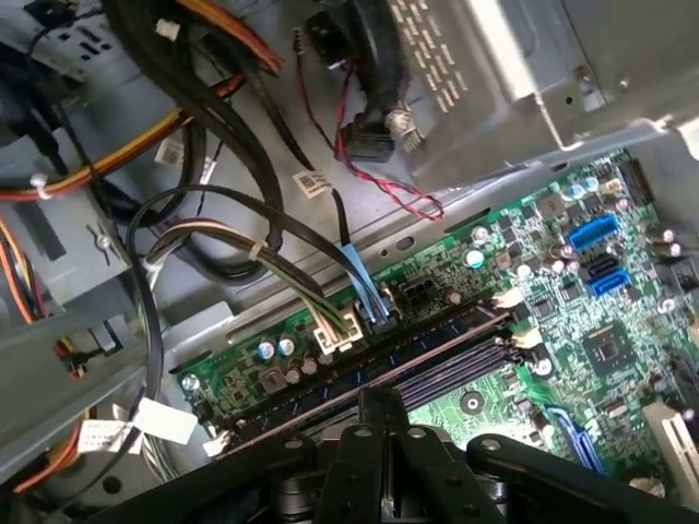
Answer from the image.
The depth at the spot at (x=348, y=498) is 8 centimetres.
The depth of the spot at (x=457, y=178) is 14 centimetres.
From where the picture was taken, the spot at (x=595, y=245) is about 20 centimetres away.
The straight-line distance between the spot at (x=457, y=178) and the spot at (x=264, y=49) is 9 centimetres.
The spot at (x=451, y=360) lies at roughly 21 centimetres from the camera.
